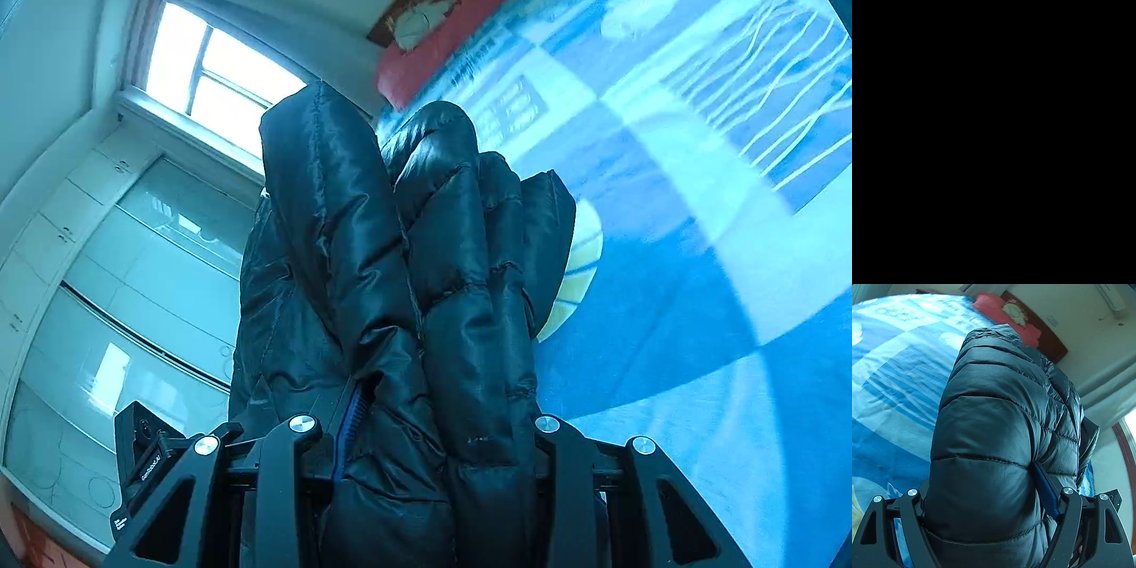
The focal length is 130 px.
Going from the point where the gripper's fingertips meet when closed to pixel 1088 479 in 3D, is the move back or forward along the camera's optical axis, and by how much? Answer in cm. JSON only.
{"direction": "forward", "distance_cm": 42.5}

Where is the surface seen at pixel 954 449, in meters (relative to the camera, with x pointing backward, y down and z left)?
(-0.070, 0.013, 0.022)

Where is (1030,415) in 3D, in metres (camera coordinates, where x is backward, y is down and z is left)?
(-0.102, -0.008, -0.029)

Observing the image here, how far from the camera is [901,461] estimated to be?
11.8 cm

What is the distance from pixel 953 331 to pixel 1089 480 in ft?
3.064

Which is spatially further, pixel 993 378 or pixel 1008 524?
pixel 993 378

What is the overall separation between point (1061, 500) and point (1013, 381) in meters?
0.092

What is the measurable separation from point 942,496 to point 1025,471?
0.055m

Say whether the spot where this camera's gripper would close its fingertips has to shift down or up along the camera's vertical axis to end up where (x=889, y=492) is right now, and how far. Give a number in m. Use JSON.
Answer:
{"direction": "down", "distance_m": 0.029}

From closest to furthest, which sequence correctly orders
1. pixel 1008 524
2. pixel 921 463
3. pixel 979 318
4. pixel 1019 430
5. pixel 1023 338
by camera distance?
1. pixel 1008 524
2. pixel 1019 430
3. pixel 921 463
4. pixel 979 318
5. pixel 1023 338

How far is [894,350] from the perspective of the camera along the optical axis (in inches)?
6.22

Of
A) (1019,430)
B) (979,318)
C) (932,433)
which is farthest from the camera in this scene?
(979,318)

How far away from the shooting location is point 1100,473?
0.623 meters

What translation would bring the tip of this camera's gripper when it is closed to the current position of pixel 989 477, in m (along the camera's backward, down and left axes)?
(0.062, -0.011, -0.001)

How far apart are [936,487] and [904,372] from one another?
0.614 feet

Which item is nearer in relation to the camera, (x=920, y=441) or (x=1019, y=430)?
(x=1019, y=430)

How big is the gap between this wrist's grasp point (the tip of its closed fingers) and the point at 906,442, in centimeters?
10.1

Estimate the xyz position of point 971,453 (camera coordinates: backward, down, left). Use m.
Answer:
(-0.070, 0.015, 0.012)

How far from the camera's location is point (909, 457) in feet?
0.415

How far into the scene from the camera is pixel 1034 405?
0.354ft

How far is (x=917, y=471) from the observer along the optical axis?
0.413ft

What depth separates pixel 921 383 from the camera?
0.584 ft

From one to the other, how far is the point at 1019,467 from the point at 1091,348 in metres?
1.844

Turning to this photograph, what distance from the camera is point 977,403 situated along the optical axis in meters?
0.085

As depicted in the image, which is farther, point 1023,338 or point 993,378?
point 1023,338

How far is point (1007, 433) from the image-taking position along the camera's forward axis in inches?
3.24

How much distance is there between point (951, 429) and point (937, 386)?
15.4cm
